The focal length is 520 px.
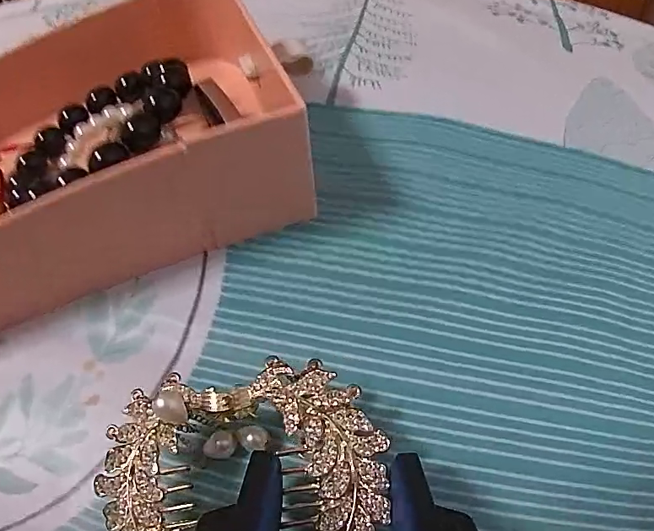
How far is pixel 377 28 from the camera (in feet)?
0.83

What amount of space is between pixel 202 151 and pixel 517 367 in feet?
0.35

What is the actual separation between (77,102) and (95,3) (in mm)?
142

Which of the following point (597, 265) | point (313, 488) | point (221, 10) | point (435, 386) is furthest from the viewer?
point (221, 10)

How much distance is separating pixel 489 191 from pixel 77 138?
160 mm

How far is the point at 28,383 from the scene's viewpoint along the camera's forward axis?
14.7 centimetres

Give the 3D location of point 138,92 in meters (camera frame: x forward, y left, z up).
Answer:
(0.207, 0.081, 0.078)

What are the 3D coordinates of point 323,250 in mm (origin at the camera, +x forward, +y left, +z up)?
(169, 1, 5)

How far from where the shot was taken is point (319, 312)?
0.16 m

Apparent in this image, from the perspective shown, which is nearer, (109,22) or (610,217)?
(610,217)

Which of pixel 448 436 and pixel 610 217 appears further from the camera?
pixel 610 217

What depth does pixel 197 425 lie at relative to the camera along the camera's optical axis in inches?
4.96

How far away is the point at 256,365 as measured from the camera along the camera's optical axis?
0.481 feet

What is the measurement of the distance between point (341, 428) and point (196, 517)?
0.04 meters

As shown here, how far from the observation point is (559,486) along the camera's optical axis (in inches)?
4.76

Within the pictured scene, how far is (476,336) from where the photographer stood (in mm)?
149

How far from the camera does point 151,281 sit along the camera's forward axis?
0.17 meters

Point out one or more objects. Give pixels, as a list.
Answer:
- gold leaf-shaped hair comb [243, 465]
